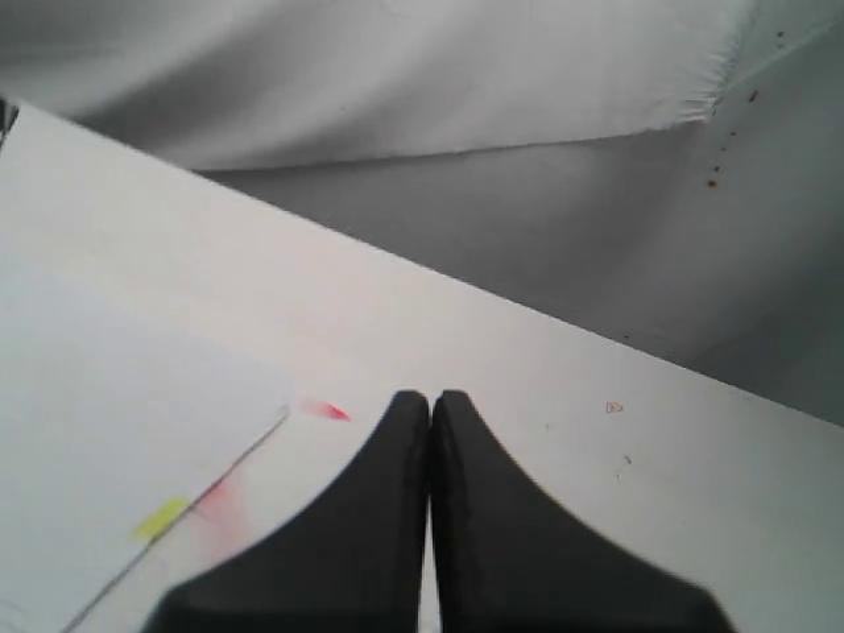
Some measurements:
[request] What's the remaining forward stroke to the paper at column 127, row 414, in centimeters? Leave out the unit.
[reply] 24.4
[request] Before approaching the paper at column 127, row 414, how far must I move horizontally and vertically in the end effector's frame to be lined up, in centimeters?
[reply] 17.6 left / 13.5 down
